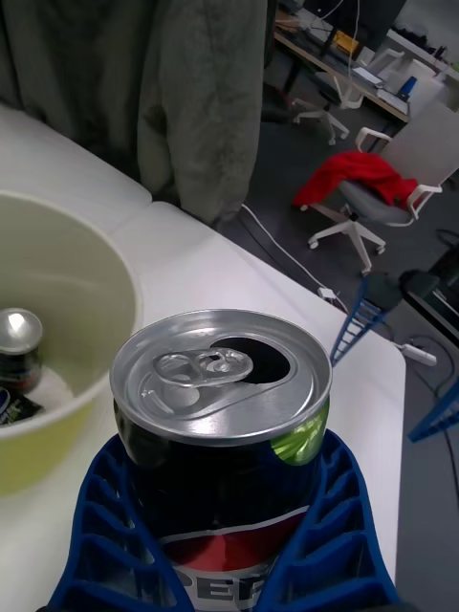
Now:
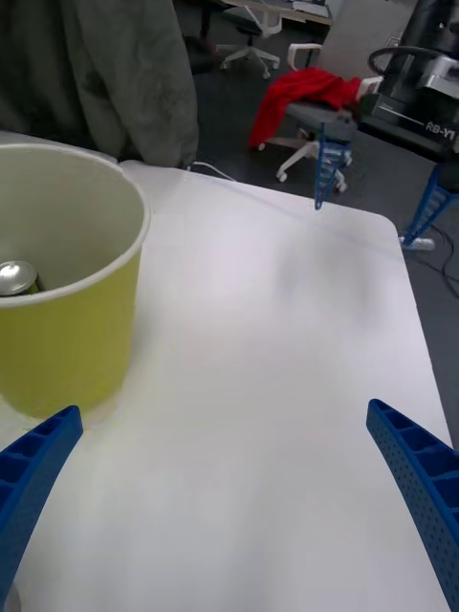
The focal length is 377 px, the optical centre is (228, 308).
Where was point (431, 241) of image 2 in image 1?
[434, 357]
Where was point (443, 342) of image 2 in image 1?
[415, 468]
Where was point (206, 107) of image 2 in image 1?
[265, 152]
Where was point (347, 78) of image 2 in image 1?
[405, 177]
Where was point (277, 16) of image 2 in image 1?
[360, 94]
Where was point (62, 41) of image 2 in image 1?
[140, 67]
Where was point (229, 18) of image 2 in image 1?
[315, 81]
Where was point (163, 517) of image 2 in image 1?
out of view
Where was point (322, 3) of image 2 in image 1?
[405, 99]
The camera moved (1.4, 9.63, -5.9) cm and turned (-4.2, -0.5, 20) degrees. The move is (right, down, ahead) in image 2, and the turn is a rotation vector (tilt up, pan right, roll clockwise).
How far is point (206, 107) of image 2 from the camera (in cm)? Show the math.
In image 1: (265, 152)
Lens distortion: small
Without the rotation = (265, 152) rotated by (4.2, 0.5, -20) degrees = (207, 115)
Parallax in y = 115 - 107 = 8 px, too small to triangulate
Depth by eye: about 295.6 cm
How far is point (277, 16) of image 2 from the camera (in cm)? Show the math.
In image 1: (360, 94)
Lens distortion: small
Without the rotation = (360, 94) rotated by (4.2, 0.5, -20) degrees = (280, 20)
Parallax in y = 20 - 16 = 4 px, too small to triangulate
Depth by eye: about 344.5 cm
